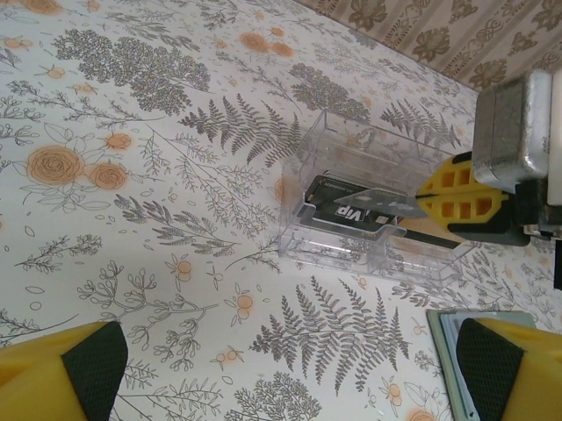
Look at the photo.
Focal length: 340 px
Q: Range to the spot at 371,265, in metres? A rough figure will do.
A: about 0.36m
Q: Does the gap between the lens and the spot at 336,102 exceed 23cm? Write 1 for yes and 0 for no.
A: 1
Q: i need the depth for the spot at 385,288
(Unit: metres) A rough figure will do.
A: about 0.35m
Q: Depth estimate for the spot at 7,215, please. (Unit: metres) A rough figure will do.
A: about 0.25m
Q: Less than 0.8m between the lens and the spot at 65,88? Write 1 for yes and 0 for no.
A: 1
